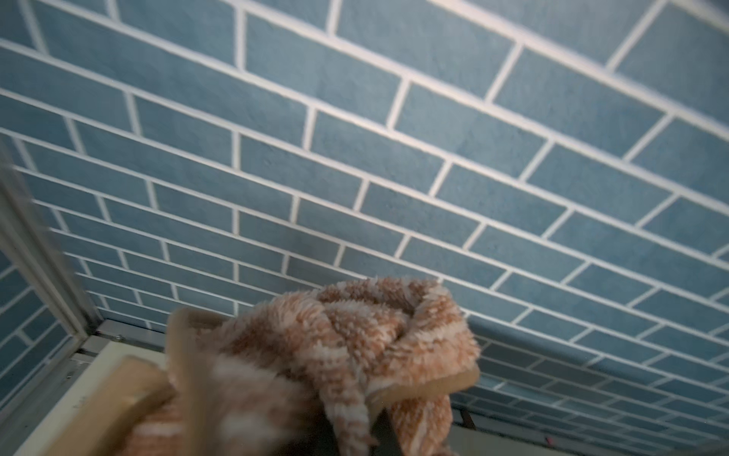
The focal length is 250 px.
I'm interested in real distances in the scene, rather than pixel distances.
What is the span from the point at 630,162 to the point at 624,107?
4.8 cm

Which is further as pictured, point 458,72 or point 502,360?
point 502,360

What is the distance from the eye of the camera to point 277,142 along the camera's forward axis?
9.05 inches

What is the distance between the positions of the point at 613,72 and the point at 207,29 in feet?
0.934

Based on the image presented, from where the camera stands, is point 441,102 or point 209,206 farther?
point 209,206

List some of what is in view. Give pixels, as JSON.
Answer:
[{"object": "fluffy tan-and-cream cloth", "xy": [354, 336]}]

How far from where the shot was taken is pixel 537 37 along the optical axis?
0.168 meters

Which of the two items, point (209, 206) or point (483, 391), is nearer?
point (209, 206)

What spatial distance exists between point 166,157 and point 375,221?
0.215 m

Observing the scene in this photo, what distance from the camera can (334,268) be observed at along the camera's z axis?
1.073 feet

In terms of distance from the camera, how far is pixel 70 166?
26.6 cm

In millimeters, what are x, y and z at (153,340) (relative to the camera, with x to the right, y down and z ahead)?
(-359, 164, 446)

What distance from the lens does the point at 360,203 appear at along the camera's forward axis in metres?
0.259

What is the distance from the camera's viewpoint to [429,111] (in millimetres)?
201

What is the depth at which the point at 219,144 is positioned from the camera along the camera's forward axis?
0.236 m

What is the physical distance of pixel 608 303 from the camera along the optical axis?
307mm

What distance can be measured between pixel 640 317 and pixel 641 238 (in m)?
0.134

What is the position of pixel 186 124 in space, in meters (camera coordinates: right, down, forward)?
(-0.154, -0.096, 0.229)
